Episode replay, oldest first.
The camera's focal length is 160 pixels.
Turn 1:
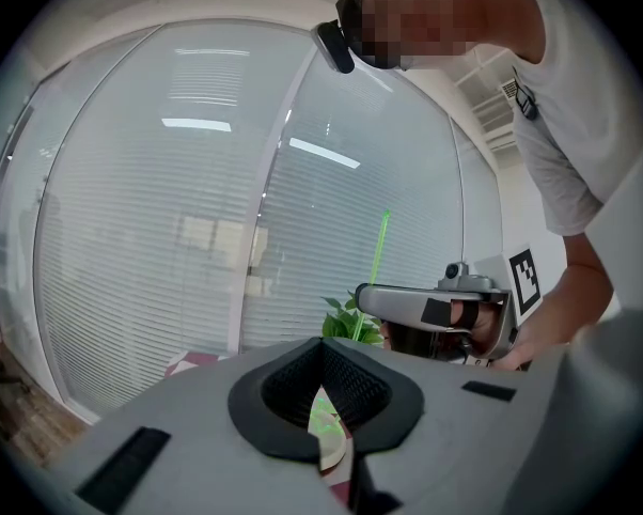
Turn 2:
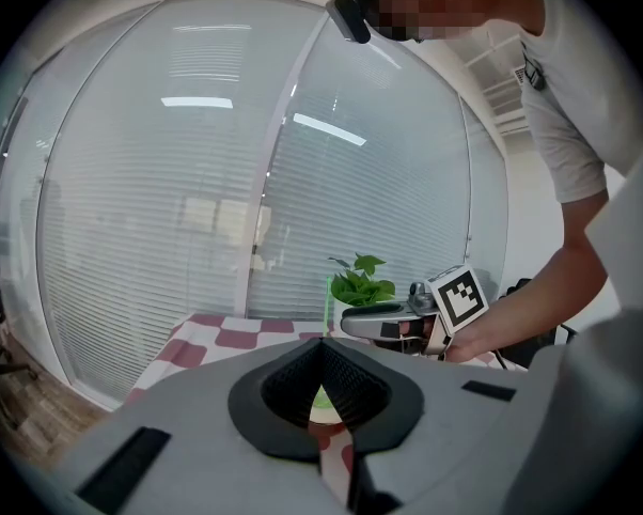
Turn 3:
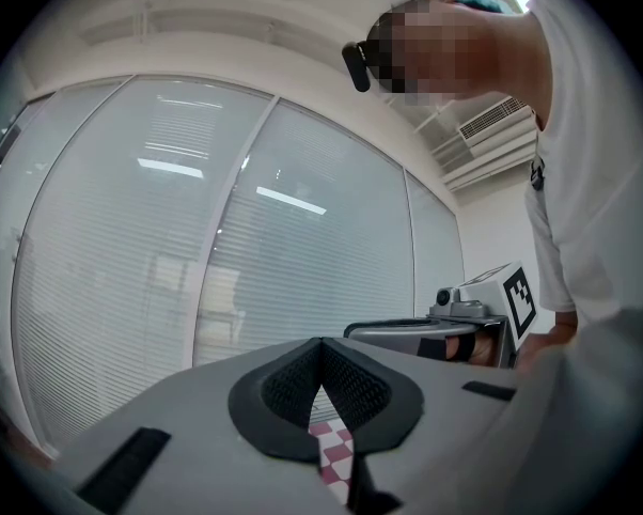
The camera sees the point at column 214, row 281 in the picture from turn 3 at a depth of 0.47 meters.
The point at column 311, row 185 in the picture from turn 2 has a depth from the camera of 0.45 meters.
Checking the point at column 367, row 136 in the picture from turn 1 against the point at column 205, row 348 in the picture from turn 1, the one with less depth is the point at column 205, row 348 in the picture from turn 1.
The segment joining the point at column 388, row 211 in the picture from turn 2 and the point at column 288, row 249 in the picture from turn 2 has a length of 0.37 meters.
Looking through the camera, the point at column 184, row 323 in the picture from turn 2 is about 0.30 meters away.
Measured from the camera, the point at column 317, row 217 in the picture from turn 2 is 0.47 meters away.
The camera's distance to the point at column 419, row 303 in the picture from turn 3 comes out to 0.91 meters.
